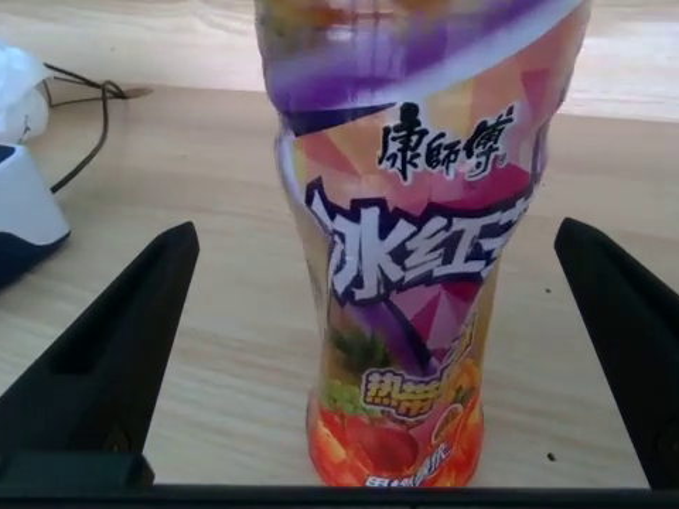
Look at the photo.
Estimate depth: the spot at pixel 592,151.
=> The camera is 37.9 centimeters from the spot at pixel 592,151.
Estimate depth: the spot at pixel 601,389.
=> The camera is 20.3 centimeters from the spot at pixel 601,389.
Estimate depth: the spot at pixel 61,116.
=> The camera is 53.1 centimeters from the spot at pixel 61,116.
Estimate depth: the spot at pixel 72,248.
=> The camera is 31.7 centimeters from the spot at pixel 72,248.
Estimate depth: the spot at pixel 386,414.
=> The camera is 12.4 centimeters from the spot at pixel 386,414.
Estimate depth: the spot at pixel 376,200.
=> The camera is 8.2 centimeters from the spot at pixel 376,200.
